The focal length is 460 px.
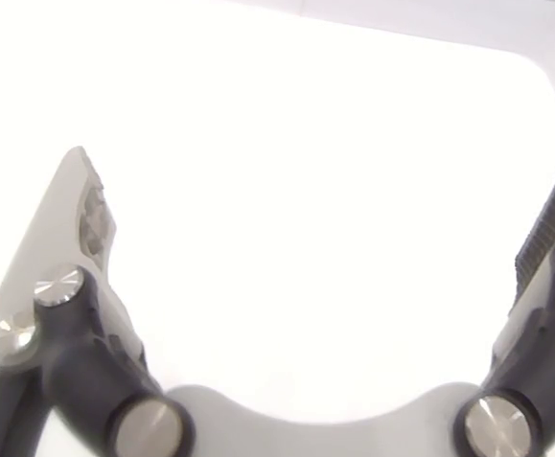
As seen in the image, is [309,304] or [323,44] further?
[323,44]

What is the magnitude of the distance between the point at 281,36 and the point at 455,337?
0.275m

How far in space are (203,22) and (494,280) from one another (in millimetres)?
305

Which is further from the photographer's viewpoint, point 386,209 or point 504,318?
point 386,209

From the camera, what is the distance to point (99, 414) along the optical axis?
0.077 m

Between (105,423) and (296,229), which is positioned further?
(296,229)

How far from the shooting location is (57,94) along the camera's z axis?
324 mm

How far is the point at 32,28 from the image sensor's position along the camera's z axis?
36.1 centimetres

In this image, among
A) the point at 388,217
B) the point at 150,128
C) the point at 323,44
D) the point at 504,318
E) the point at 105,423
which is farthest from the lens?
the point at 323,44

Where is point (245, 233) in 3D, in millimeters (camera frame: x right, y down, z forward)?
(-17, 2, 274)

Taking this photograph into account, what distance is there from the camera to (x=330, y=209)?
0.285 meters

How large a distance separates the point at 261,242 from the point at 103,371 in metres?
0.191

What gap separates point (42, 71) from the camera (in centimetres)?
33.4

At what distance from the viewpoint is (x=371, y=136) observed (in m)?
0.321

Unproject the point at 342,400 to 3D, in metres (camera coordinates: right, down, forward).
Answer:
(0.030, 0.077, 0.229)

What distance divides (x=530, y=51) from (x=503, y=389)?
5.905 feet

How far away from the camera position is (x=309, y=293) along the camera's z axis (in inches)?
10.07

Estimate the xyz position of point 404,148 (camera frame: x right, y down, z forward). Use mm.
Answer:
(90, -55, 317)

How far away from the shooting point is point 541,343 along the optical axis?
72mm

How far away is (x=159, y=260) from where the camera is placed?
0.858 feet

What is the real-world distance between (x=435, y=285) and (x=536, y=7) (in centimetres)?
194.4

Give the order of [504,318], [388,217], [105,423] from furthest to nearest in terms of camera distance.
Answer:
[388,217], [504,318], [105,423]

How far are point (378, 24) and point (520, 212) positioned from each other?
1.394 metres
